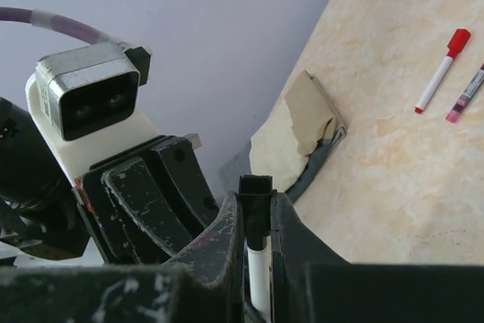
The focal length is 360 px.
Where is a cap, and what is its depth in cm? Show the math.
Location: (457, 45)
Endpoints: (449, 56), (465, 30)
Apparent span = √((465 − 449)² + (56 − 30)²) = 31 px
Real span ≈ 3.3 cm
Distance from the camera = focal length × real span ÷ apparent span = 360 × 3.3 ÷ 31 = 38.3 cm
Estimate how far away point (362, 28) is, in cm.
59.1
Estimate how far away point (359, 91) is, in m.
0.524
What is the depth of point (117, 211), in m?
0.190
